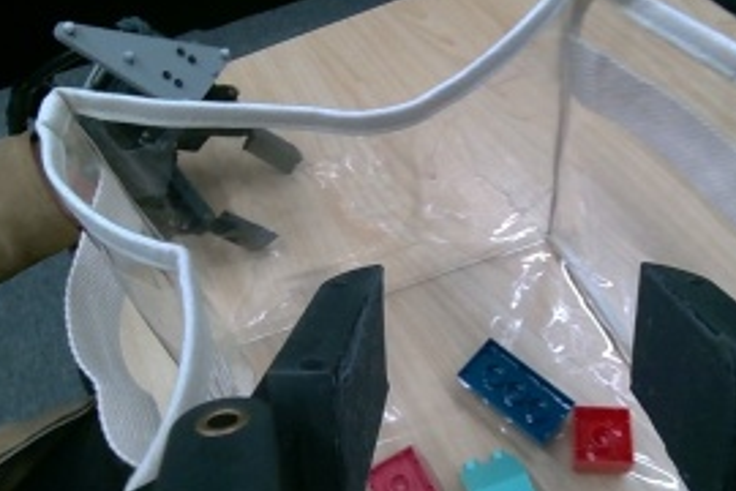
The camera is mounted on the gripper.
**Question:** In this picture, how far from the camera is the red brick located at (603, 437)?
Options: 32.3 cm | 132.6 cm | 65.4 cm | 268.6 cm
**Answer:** 32.3 cm

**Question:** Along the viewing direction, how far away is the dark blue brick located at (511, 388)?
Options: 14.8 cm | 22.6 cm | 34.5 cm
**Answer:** 34.5 cm

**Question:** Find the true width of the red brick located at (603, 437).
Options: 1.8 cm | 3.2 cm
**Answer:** 3.2 cm

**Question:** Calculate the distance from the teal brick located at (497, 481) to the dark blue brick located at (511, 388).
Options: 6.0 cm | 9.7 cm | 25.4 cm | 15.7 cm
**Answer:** 6.0 cm

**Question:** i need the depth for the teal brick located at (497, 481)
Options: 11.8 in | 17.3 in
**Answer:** 11.8 in

